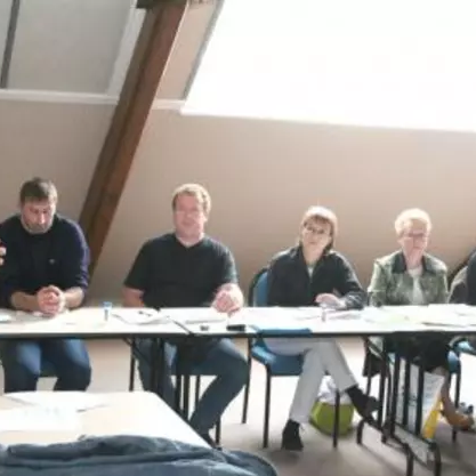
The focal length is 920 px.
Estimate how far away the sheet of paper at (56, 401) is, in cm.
246.1
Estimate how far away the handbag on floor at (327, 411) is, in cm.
437.5
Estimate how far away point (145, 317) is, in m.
3.838
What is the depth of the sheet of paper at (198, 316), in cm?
387.3
